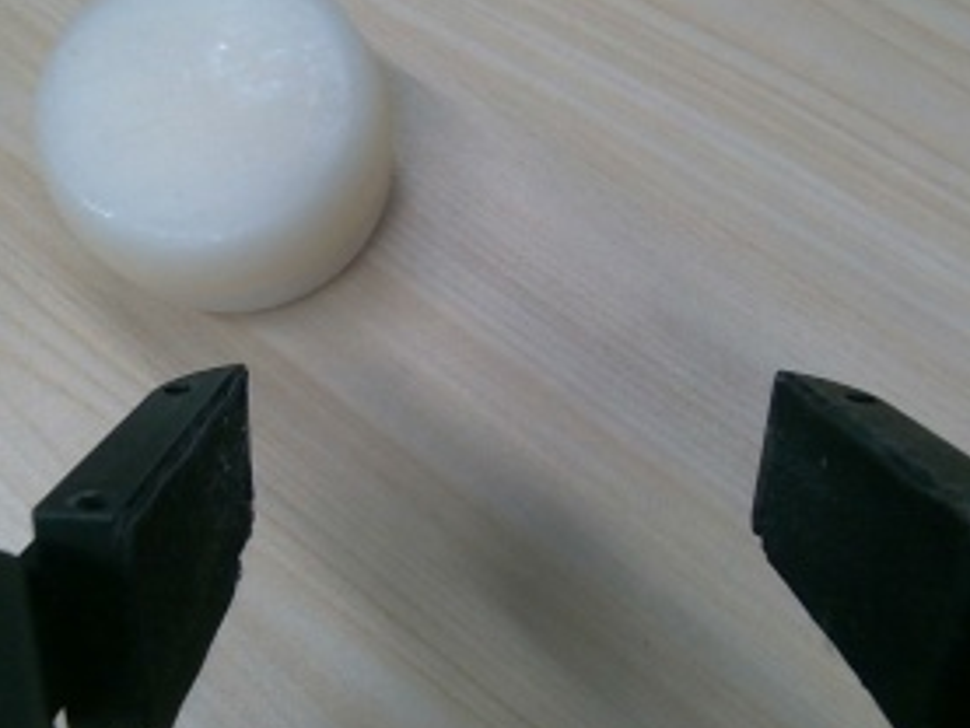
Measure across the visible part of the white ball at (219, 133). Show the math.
True span ≈ 6.3 cm
Edge pixels: (40, 133), (386, 133)
Span in the image = 386 − 40 = 346 px
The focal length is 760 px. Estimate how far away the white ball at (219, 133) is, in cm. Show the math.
Depth = focal length × true span ÷ span in the image = 760 × 6.3 ÷ 346 = 13.8 cm
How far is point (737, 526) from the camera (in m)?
0.149
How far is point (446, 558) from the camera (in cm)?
15.0
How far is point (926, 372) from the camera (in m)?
0.156
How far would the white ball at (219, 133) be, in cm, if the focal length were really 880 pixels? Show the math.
Depth = focal length × true span ÷ span in the image = 880 × 6.3 ÷ 346 = 16.0 cm
